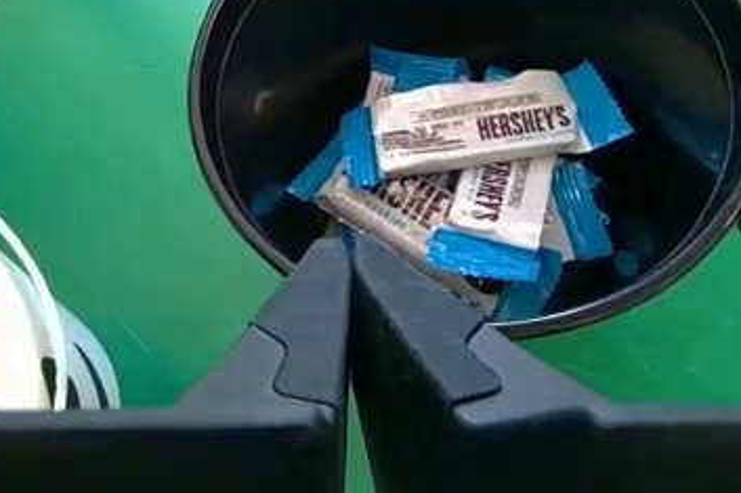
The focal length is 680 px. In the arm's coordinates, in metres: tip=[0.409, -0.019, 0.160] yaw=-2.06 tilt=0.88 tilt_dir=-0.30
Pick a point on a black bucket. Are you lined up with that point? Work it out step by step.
Black bucket: at (234, 47)
Where the gripper would land if lowered straight down: (413, 410)
Error right in the image ≈ -0.040 m
Error up in the image ≈ 0.093 m
Image right, in the arm's axes = (cos(yaw), sin(yaw)) = (cos(-2.06), sin(-2.06)) = (-0.470, -0.883)
Image up, in the arm's axes = (-sin(yaw), cos(yaw)) = (0.883, -0.470)
Move = error right × image right + error up × image up = -0.040 × (-0.470, -0.883) + 0.093 × (0.883, -0.470) = (0.101, -0.008) m
Target = tip + move = (0.409, -0.019) + (0.101, -0.008) = (0.510, -0.027) m
Distance to move = √(0.101² + (-0.008)²) = 0.101 m
Lined up (within 0.02 m)? 0.101 ≥ 0.02, so no
